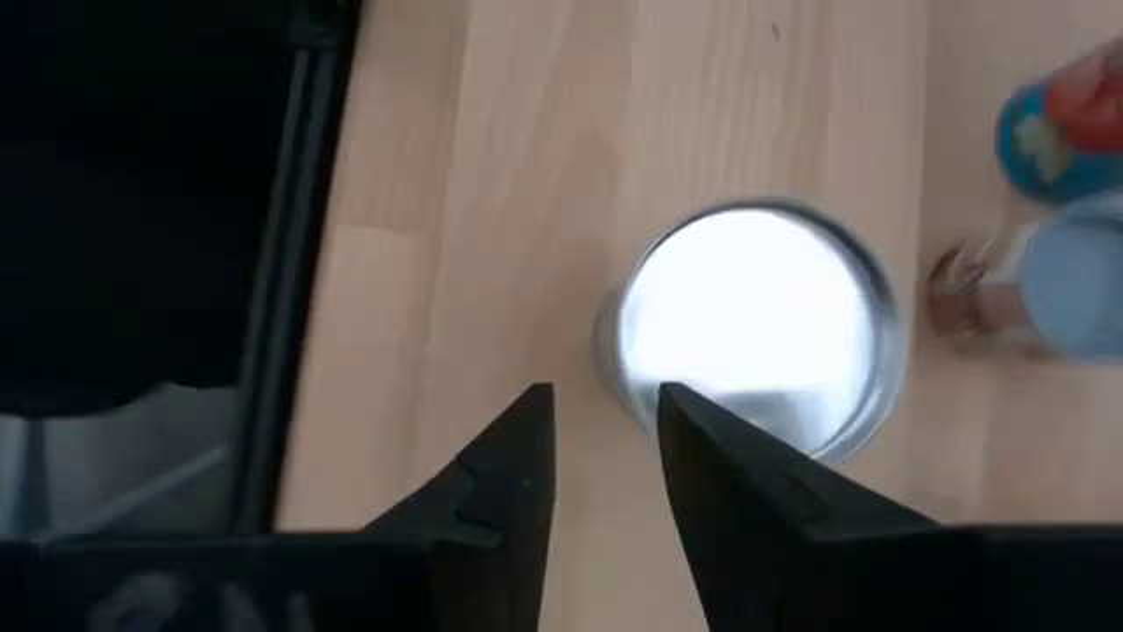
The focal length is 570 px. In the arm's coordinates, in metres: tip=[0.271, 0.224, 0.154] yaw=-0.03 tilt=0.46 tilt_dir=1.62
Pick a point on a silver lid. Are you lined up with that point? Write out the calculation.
Silver lid: at (758, 318)
Where the gripper would land: (599, 391)
Offset right in the image ≈ 0.036 m
Offset up in the image ≈ 0.020 m
Image right, in the arm's axes = (cos(yaw), sin(yaw)) = (cos(-0.03), sin(-0.03)) = (1.000, -0.030)
Image up, in the arm's axes = (-sin(yaw), cos(yaw)) = (0.030, 1.000)
Move = offset right · image right + offset up · image up = 0.036 · (1.000, -0.030) + 0.020 · (0.030, 1.000) = (0.037, 0.019) m
New position = tip + move = (0.271, 0.224) + (0.037, 0.019) = (0.308, 0.243) m
Distance to move = √(0.037² + 0.019²) = 0.042 m
Lined up (within 0.02 m)? 0.042 ≥ 0.02, so no
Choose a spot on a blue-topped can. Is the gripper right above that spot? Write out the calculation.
Blue-topped can: at (1062, 114)
Where the gripper would land: (599, 391)
Offset right in the image ≈ 0.204 m
Offset up in the image ≈ 0.118 m
Image right, in the arm's axes = (cos(yaw), sin(yaw)) = (cos(-0.03), sin(-0.03)) = (1.000, -0.030)
Image up, in the arm's axes = (-sin(yaw), cos(yaw)) = (0.030, 1.000)
Move = offset right · image right + offset up · image up = 0.204 · (1.000, -0.030) + 0.118 · (0.030, 1.000) = (0.208, 0.112) m
New position = tip + move = (0.271, 0.224) + (0.208, 0.112) = (0.479, 0.336) m
Distance to move = √(0.208² + 0.112²) = 0.236 m
Lined up (within 0.02 m)? 0.236 ≥ 0.02, so no
